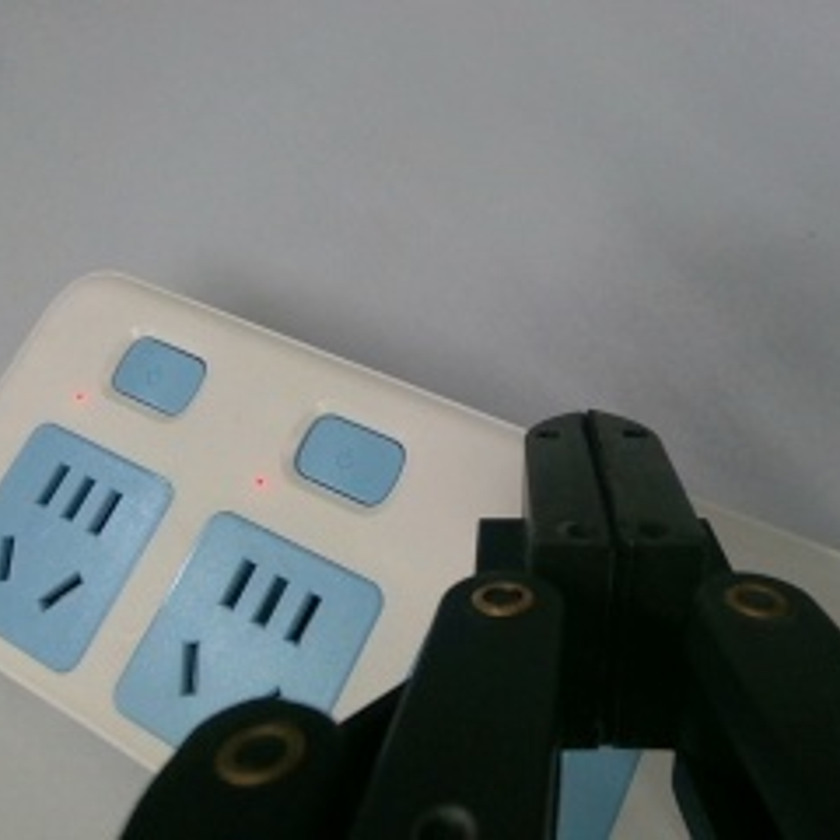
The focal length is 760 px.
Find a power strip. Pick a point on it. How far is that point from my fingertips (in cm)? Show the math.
Where the fingertips would meet: pixel (566, 464), depth ≈ 11.2 cm
Power strip: pixel (183, 544), depth ≈ 12.4 cm
Forward = object depth − fingertip depth = 12.4 − 11.2 = 1.2 cm
Right of the fingertips ≈ -6.2 cm
Down from the fingertips ≈ 1.4 cm
Total distance = √(forward² + right² + down²) = √(1.2² + (-6.2)² + 1.4²) = 6.5 cm
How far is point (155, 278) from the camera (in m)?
0.183
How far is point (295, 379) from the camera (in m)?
0.131
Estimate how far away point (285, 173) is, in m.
0.185
